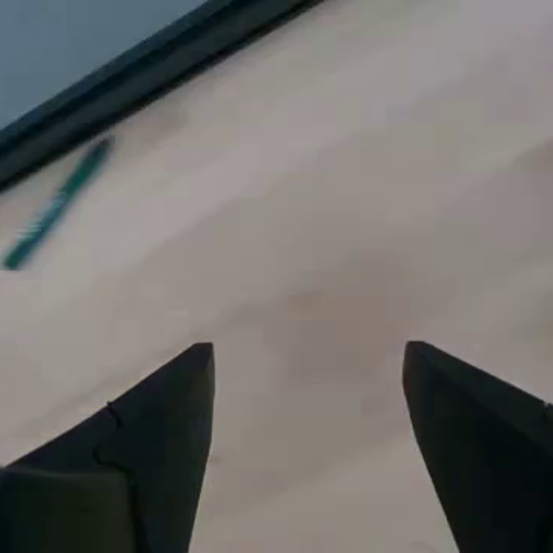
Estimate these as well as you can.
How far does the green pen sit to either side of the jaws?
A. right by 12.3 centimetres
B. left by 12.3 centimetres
B
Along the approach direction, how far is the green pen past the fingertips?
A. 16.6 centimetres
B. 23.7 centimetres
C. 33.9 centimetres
A
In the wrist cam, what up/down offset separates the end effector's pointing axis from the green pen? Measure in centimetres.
Up by 0.3 centimetres.
